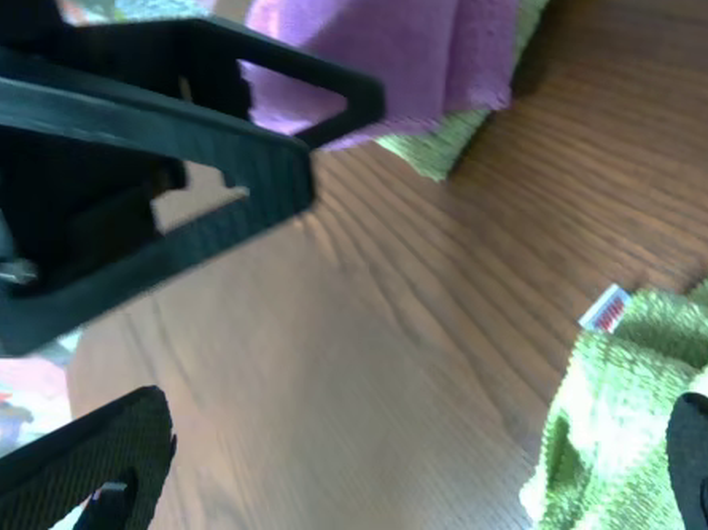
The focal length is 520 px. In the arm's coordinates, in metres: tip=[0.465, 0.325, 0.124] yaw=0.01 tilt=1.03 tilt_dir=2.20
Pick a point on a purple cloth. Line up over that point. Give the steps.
Purple cloth: at (408, 18)
Spot straight below the gripper: (613, 429)
Gap right in the image ≈ -0.062 m
Gap up in the image ≈ 0.175 m
Image right, in the arm's axes = (cos(yaw), sin(yaw)) = (cos(0.01), sin(0.01)) = (1.000, 0.010)
Image up, in the arm's axes = (-sin(yaw), cos(yaw)) = (-0.010, 1.000)
Move = gap right × image right + gap up × image up = -0.062 × (1.000, 0.010) + 0.175 × (-0.010, 1.000) = (-0.064, 0.174) m
New position = tip + move = (0.465, 0.325) + (-0.064, 0.174) = (0.401, 0.499) m
Length of the move = √((-0.064)² + 0.174²) = 0.185 m
Lined up before moving (within 0.02 m)? 0.185 ≥ 0.02, so no
